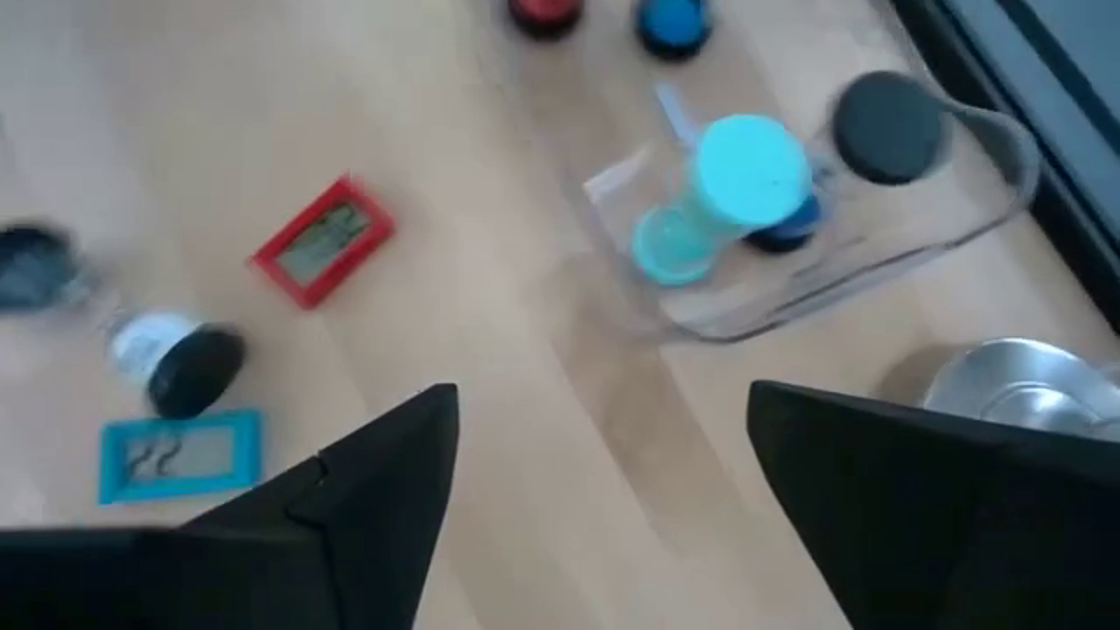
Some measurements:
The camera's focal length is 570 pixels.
Which direction in the image, down or up, should the small hourglass timer @ (x=177, y=356) be moved toward the red timer @ (x=308, y=256)?
up
If we moved the small hourglass timer @ (x=177, y=356) instead of the camera, which way sideways would it need to go to be horizontally centred in the photo?
right
If the gripper fingers can only open to 6 cm, is the red timer @ (x=308, y=256) narrow enough to fit between them? True or false?
true
Which direction must the red timer @ (x=308, y=256) be moved, horizontally, to be centred in the photograph?
right
